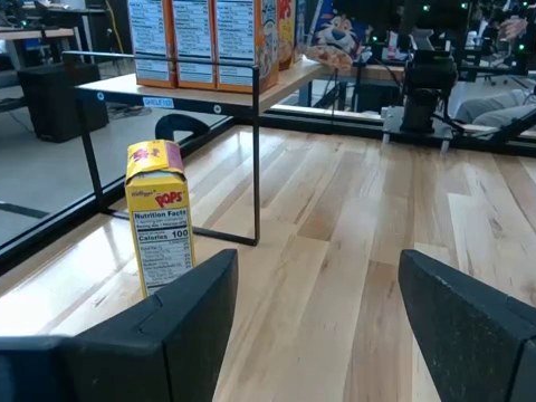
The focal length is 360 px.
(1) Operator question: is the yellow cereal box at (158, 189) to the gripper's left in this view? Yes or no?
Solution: Yes
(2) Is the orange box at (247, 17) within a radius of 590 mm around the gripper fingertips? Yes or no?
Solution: Yes
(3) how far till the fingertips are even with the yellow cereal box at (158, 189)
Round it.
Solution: 13 cm
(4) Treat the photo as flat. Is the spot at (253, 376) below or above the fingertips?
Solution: Below
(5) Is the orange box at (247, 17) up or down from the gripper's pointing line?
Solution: Up
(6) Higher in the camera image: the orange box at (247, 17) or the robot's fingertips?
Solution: The orange box at (247, 17)
